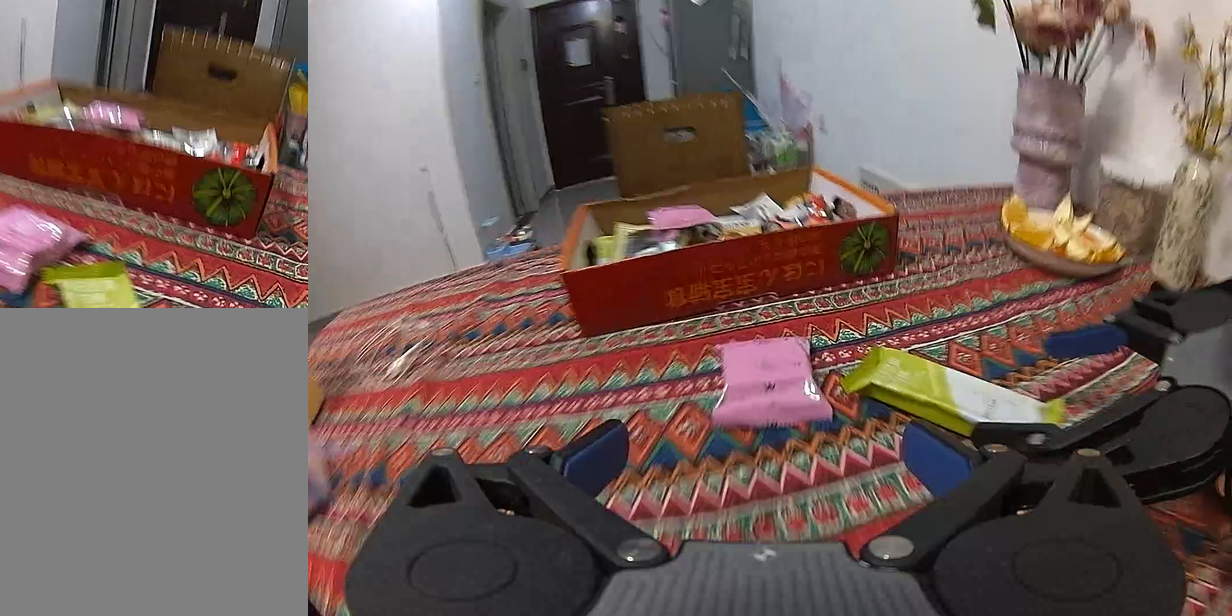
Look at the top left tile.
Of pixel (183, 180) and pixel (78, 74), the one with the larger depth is pixel (78, 74).
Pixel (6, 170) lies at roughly 408 mm from the camera.
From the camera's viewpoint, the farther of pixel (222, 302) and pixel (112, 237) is pixel (112, 237).
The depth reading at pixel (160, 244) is 330 mm.
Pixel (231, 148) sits 473 mm from the camera.
